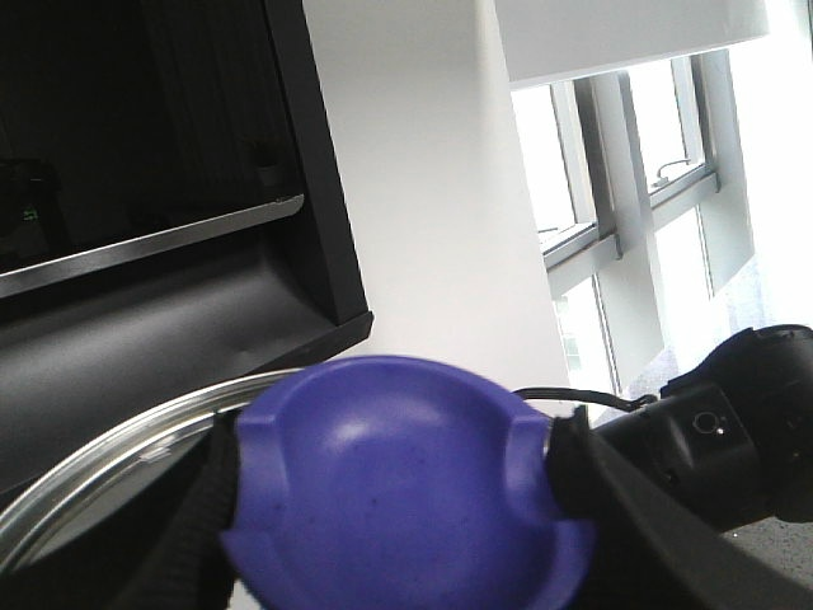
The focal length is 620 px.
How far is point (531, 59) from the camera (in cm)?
100.8
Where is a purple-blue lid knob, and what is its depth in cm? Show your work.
Pixel: (394, 492)
Endpoints: (239, 483), (546, 483)
Span in the image = 546 - 239 = 307 px
Physical span ≈ 5.2 cm
Distance = focal length · physical span / span in the image = 620 · 5.2 / 307 = 10.5 cm
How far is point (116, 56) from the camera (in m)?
0.45
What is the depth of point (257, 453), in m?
0.10
